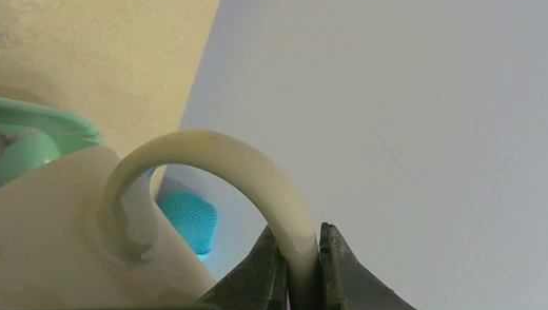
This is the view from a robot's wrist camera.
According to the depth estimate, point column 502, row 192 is 31 centimeters from the camera.
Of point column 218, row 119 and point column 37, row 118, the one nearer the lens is point column 37, row 118.
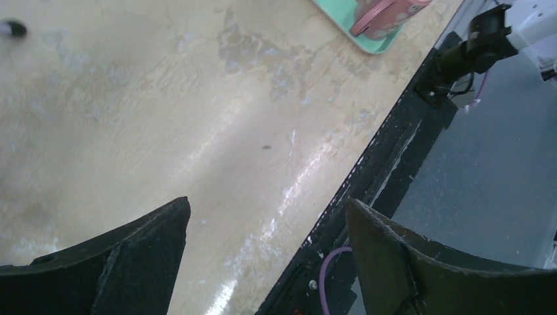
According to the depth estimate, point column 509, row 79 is 68 centimeters from the camera.
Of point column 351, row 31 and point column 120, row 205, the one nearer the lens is point column 120, row 205.
